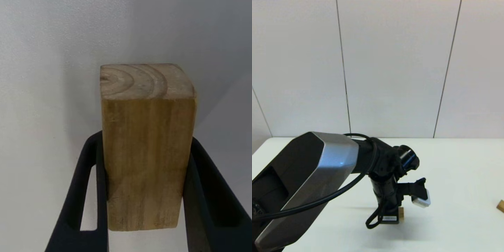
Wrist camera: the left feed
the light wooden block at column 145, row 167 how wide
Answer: ~3 cm.
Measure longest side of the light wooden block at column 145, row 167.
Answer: ~6 cm.
